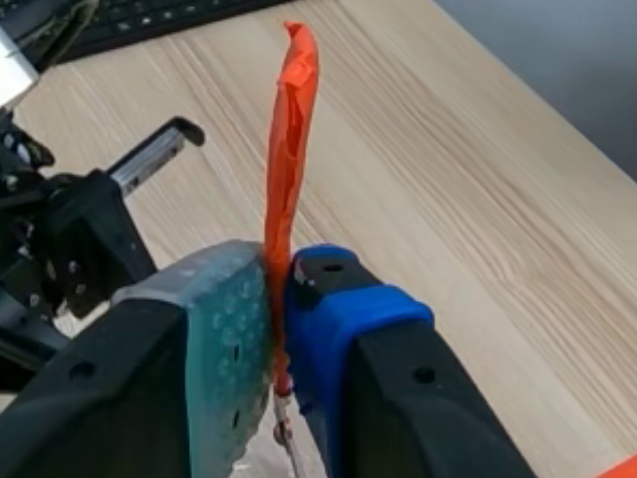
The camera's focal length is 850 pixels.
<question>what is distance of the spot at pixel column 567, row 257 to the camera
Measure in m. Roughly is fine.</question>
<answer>Approximately 0.55 metres.</answer>
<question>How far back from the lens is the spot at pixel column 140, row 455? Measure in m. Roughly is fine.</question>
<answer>It's roughly 0.09 metres from the lens.</answer>
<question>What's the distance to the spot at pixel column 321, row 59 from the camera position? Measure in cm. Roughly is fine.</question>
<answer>It's about 70 centimetres away.</answer>
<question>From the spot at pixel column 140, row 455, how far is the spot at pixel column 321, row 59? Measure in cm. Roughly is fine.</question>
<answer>Approximately 64 centimetres.</answer>
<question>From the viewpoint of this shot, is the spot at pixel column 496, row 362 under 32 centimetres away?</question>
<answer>nope</answer>
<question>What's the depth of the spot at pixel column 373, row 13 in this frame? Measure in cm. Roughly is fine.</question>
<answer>About 75 centimetres from the camera.</answer>
